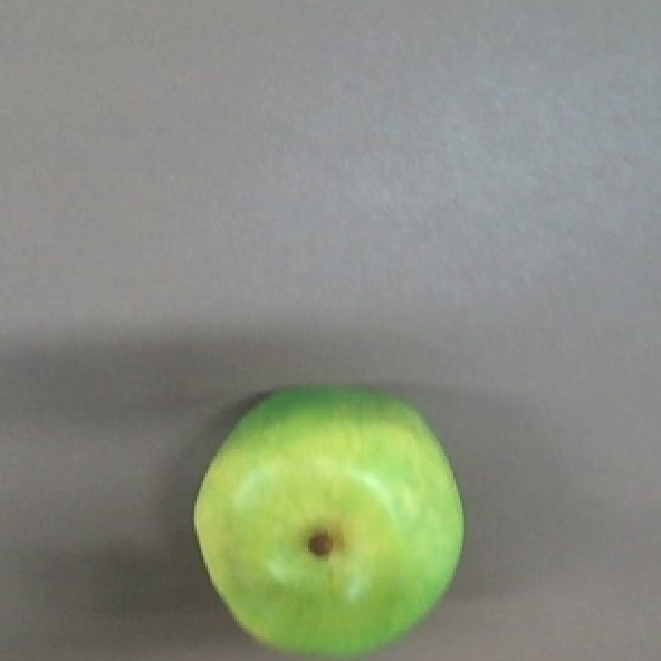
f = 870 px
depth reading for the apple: 23 cm
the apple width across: 8 cm
